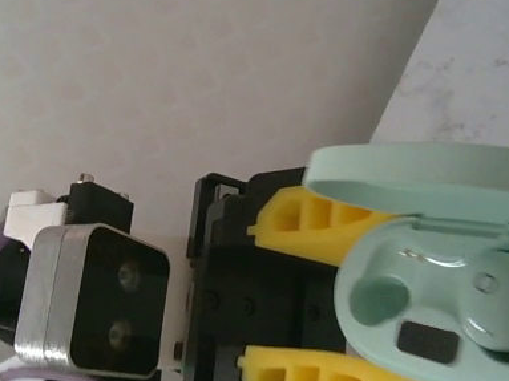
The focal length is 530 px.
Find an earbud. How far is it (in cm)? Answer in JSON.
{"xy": [500, 321], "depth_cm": 11.0}
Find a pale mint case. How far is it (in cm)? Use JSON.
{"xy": [471, 199], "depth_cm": 10.4}
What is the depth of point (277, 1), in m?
0.653
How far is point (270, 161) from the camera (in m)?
0.737
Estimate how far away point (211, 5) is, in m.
0.635
